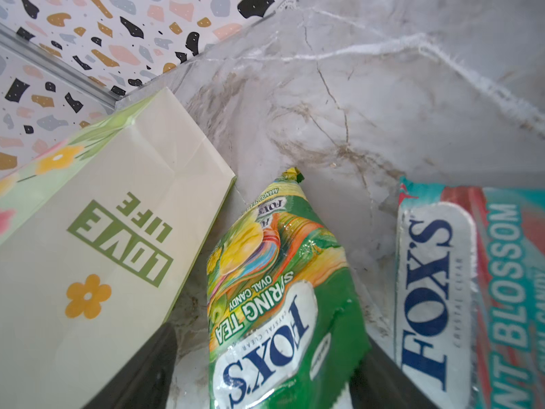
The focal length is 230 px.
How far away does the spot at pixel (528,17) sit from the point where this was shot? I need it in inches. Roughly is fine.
6 inches
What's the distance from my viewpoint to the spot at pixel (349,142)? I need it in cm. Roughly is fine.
20 centimeters
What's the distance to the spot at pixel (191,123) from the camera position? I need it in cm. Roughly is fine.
22 centimeters
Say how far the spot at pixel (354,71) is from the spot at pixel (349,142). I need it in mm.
68 millimeters
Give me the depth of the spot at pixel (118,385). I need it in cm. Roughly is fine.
6 centimeters
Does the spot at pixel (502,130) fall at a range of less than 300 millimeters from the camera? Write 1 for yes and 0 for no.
1
